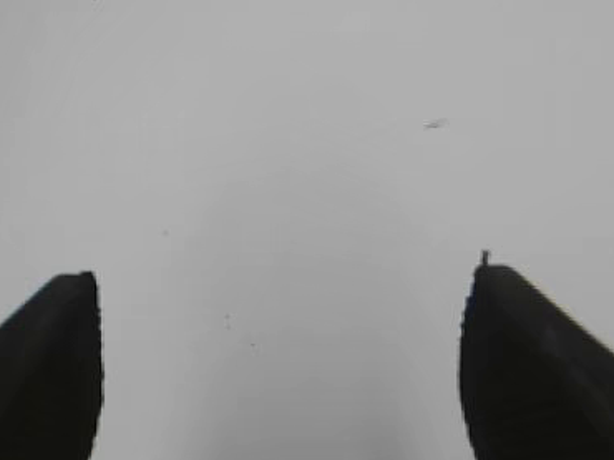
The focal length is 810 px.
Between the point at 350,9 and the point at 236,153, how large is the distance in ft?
0.353

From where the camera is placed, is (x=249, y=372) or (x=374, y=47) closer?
(x=249, y=372)

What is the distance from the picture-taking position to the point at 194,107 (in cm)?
37.7

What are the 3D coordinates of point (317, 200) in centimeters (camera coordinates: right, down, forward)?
(0.5, -1.3, 35.7)

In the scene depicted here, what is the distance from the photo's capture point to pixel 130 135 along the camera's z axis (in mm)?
367

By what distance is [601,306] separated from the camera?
0.342m

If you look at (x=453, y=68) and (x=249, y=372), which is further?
(x=453, y=68)

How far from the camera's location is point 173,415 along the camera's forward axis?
30.8cm

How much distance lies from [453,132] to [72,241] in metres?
0.179

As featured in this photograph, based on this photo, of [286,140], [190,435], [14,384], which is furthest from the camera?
[286,140]

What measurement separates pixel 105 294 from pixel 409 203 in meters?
0.135

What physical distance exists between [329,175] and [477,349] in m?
0.251

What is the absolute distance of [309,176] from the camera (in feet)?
1.190

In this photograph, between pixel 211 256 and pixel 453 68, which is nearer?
pixel 211 256

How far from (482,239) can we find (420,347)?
0.190 ft

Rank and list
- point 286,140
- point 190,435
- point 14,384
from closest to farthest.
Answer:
point 14,384, point 190,435, point 286,140

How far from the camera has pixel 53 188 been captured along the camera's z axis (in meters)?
0.351

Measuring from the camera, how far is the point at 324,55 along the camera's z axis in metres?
0.398

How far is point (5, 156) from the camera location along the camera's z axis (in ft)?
1.171

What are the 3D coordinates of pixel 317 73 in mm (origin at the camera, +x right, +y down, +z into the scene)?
(5, -76, 391)

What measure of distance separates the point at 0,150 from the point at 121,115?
0.055m

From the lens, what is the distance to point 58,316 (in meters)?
0.102

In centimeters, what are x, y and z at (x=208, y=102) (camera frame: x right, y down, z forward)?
(-4.7, -6.0, 37.9)
